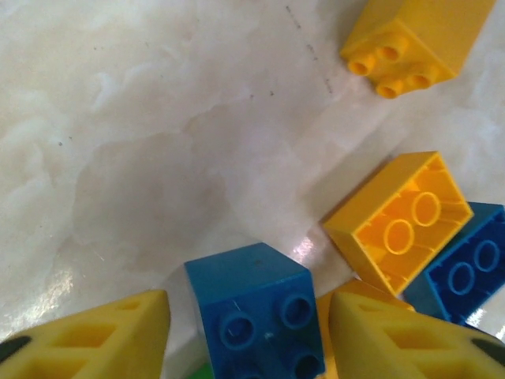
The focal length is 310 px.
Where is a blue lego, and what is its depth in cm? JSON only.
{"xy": [256, 316], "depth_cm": 7.8}
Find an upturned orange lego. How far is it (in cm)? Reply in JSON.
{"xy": [398, 222], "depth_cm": 11.4}
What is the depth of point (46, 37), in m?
0.097
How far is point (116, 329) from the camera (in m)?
0.069
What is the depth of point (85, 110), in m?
0.101
